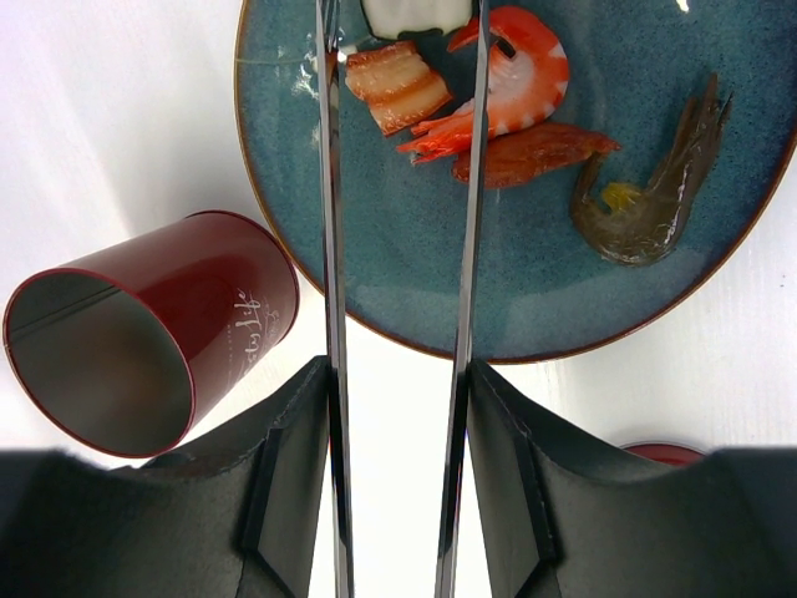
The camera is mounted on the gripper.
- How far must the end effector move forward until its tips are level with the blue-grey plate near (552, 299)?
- 6.2 cm.
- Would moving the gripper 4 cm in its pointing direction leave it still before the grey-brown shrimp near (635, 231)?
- Yep.
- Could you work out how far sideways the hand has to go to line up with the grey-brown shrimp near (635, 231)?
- Right by 9.6 cm.
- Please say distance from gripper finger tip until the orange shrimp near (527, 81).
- 12.5 cm.
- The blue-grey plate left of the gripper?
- Nope.
